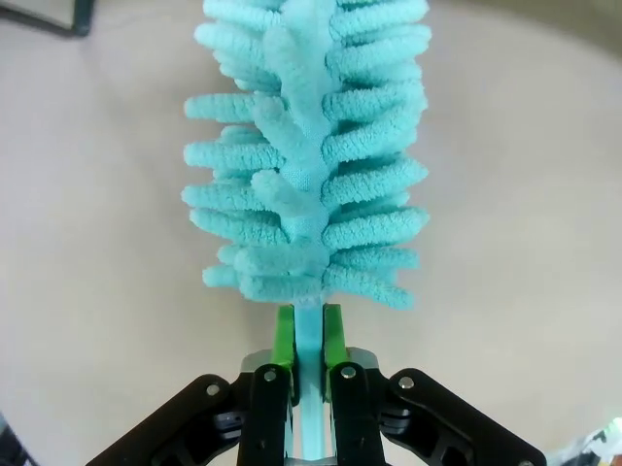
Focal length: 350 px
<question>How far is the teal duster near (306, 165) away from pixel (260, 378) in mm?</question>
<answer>69 millimetres</answer>
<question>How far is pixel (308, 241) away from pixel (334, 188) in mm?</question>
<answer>20 millimetres</answer>
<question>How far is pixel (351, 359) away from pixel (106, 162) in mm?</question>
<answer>183 millimetres</answer>
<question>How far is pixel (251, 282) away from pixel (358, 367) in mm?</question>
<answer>47 millimetres</answer>
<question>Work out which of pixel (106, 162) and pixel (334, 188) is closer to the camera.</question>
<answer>pixel (334, 188)</answer>
